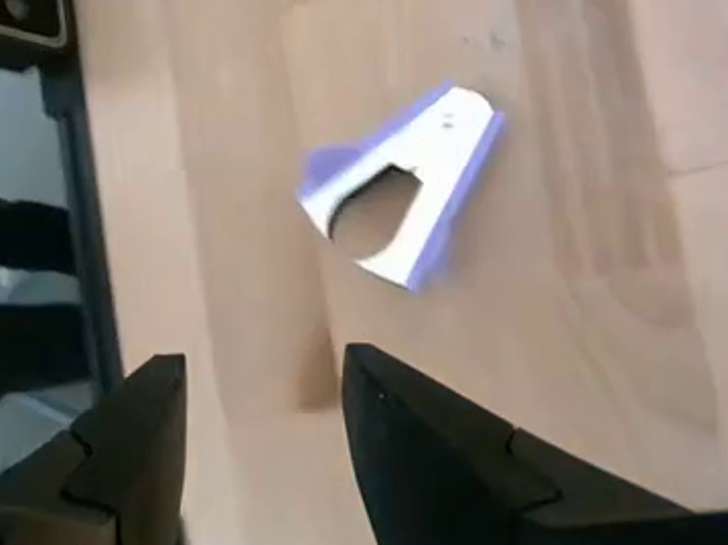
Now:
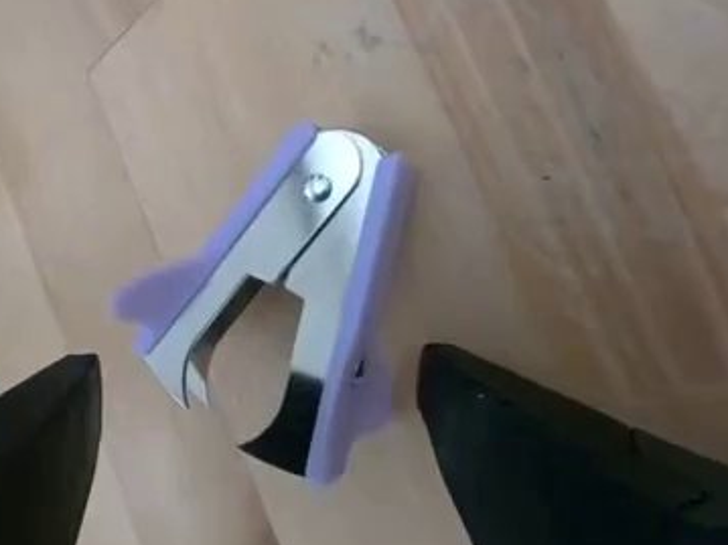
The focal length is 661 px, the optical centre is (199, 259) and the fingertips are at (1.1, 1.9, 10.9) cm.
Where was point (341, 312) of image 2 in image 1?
[448, 195]
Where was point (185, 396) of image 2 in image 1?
[328, 229]
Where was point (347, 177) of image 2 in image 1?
[468, 119]
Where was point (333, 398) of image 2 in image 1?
[432, 243]
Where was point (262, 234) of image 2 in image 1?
[406, 140]
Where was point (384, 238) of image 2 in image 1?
[480, 159]
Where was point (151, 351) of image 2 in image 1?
[308, 197]
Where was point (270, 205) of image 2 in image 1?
[413, 124]
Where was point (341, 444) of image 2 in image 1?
[428, 272]
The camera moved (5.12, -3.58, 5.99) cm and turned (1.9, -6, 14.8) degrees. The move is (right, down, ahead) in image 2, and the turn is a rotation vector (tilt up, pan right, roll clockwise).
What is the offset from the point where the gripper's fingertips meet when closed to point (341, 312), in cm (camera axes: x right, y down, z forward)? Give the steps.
In image 1: (448, 195)
Lens distortion: small
Without the rotation = (448, 195) rotated by (-1.9, 6, -14.8) degrees = (505, 141)
Disparity in y = 141 - 312 = -171 px
Pixels from centre = 141 - 259 = -118 px
Depth = (focal length * move down - pixels from centre * move ahead) / disparity = (661 * (-3.58) - (-118) * 5.99) / (-171) = (-2366.38 - (-706.82)) / (-171) = -1659.56 / (-171) = 9.7 cm
Right of the camera = (x - centre x) * depth / focal length = (341 - 199) * 9.7 / 661 = 2.1 cm
Down from the camera = (y - centre y) * depth / focal length = (312 - 259) * 9.7 / 661 = 0.8 cm
Offset = (right, down, depth) - fingertips = (2.1, 0.8, 9.7) - (1.1, 1.9, 10.9) = (1.0, -1.1, -1.2) cm
Between the fingers? maybe
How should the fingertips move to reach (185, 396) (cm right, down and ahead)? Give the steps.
In image 1: (328, 229)
Lens distortion: small
Without the rotation = (328, 229) rotated by (-1.9, 6, -14.8) degrees = (391, 208)
Disparity in x = 391 - 185 = 206 px
Pixels from centre = 391 - 199 = 192 px
Depth = (focal length * move right - pixels from centre * move ahead) / disparity = (661 * 5.12 - 192 * 5.99) / 206 = (3384.32 - 1150.08) / 206 = 2234.24 / 206 = 10.8 cm
Right of the camera = (x - centre x) * depth / focal length = (185 - 199) * 10.8 / 661 = -0.2 cm
Down from the camera = (y - centre y) * depth / focal length = (396 - 259) * 10.8 / 661 = 2.2 cm
Offset = (right, down, depth) - fingertips = (-0.2, 2.2, 10.8) - (1.1, 1.9, 10.9) = (-1.3, 0.3, -0.1) cm
Between the fingers? yes
